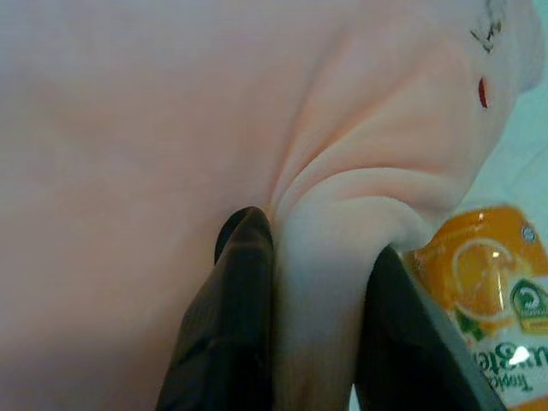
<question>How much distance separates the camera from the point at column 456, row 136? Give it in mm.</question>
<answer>The range from the camera to the point at column 456, row 136 is 117 mm.</answer>
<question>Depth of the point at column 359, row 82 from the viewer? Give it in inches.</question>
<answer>The z-distance from the camera to the point at column 359, row 82 is 4.2 in.</answer>
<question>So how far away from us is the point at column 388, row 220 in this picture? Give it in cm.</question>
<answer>The range from the camera to the point at column 388, row 220 is 7.9 cm.</answer>
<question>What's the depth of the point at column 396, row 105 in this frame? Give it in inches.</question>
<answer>The point at column 396, row 105 sits 4.2 in from the camera.</answer>
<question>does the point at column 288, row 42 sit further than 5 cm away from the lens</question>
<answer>yes</answer>
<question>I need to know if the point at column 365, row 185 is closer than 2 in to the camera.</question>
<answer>no</answer>
